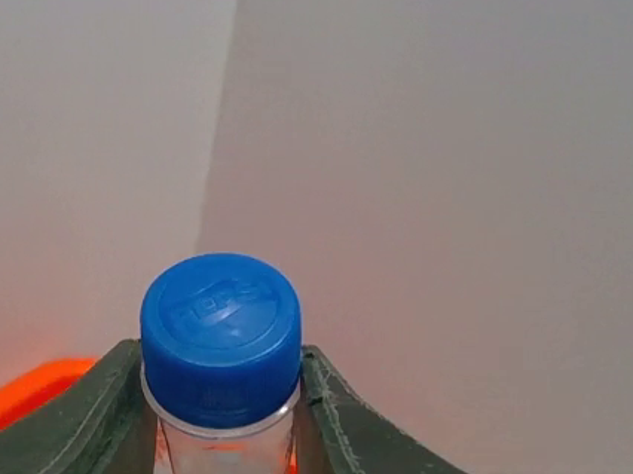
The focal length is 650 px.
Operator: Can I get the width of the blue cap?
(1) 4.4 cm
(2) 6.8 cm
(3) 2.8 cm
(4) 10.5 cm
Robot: 3
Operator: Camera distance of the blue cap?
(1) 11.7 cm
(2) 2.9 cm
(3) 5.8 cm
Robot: 1
